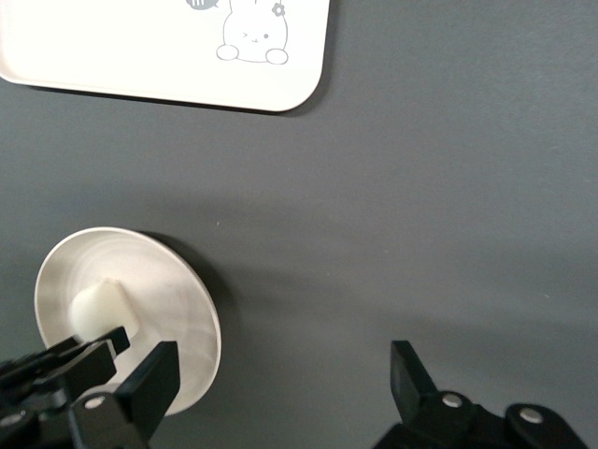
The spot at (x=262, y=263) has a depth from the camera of 331 mm.
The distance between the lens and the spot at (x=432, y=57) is 264 mm.
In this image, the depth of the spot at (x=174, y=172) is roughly 325 mm.
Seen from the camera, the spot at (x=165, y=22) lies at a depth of 293 mm.
